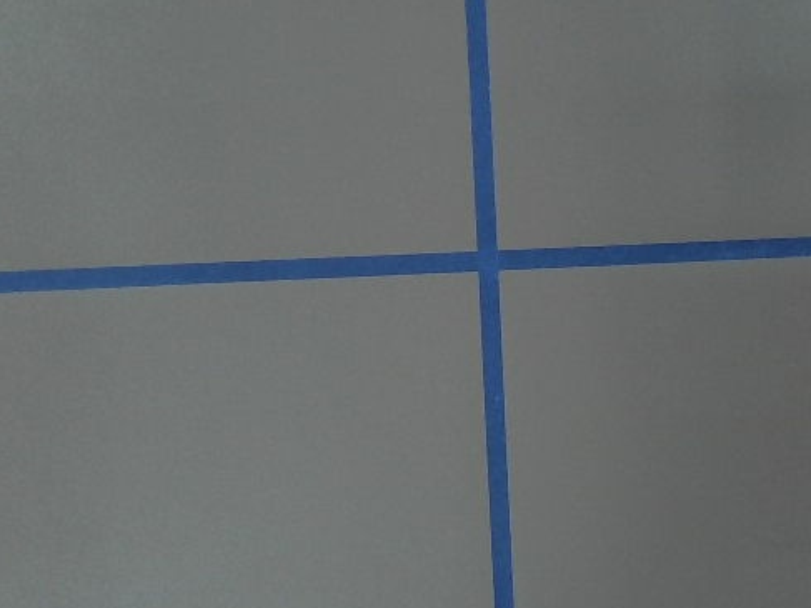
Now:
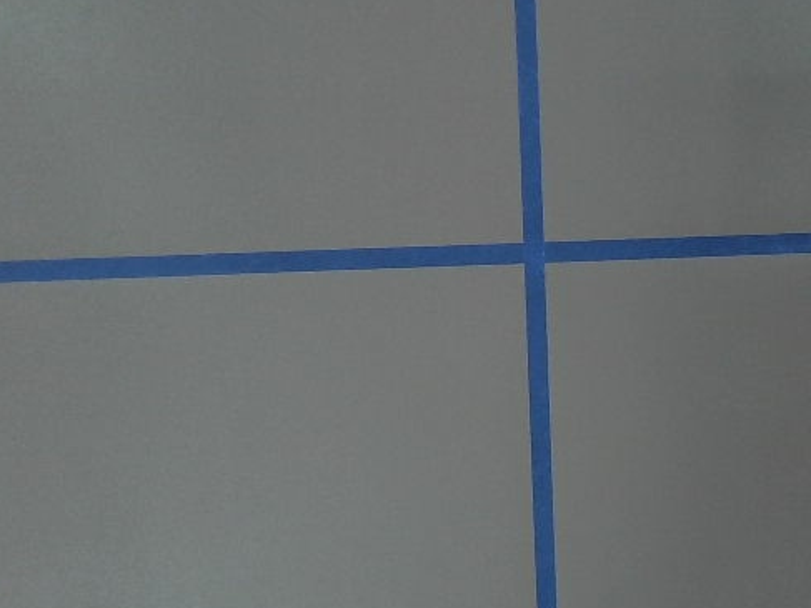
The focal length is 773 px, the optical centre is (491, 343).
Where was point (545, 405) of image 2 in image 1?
[500, 410]
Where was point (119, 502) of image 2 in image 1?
[78, 510]
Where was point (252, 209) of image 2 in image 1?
[209, 219]
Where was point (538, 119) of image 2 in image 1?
[490, 130]
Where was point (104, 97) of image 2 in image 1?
[61, 110]
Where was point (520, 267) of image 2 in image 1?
[474, 275]
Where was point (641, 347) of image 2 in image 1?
[594, 352]
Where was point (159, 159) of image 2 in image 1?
[116, 171]
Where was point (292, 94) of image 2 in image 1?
[248, 106]
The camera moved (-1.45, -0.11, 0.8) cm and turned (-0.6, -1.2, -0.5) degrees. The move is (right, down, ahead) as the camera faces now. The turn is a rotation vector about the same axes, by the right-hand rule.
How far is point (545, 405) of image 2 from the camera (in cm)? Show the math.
In image 1: (500, 410)
Lens distortion: small
Corrected for the turn = (500, 410) rotated by (0.6, 1.2, 0.5) degrees = (516, 402)
Shift in x = 516 - 545 = -29 px
Pixels from centre = 516 - 491 = 25 px
Depth = (focal length * move right - pixels from centre * move ahead) / shift = (773 * (-1.45) - 25 * 0.8) / (-29) = (-1120.85 - 20) / (-29) = -1140.85 / (-29) = 39.3 cm
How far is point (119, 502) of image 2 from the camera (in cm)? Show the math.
In image 1: (78, 510)
Lens distortion: small
Corrected for the turn = (78, 510) rotated by (0.6, 1.2, 0.5) degrees = (98, 496)
Shift in x = 98 - 119 = -21 px
Pixels from centre = 98 - 491 = -393 px
Depth = (focal length * move right - pixels from centre * move ahead) / shift = (773 * (-1.45) - (-393) * 0.8) / (-21) = (-1120.85 - (-314.4)) / (-21) = -806.45 / (-21) = 38.4 cm
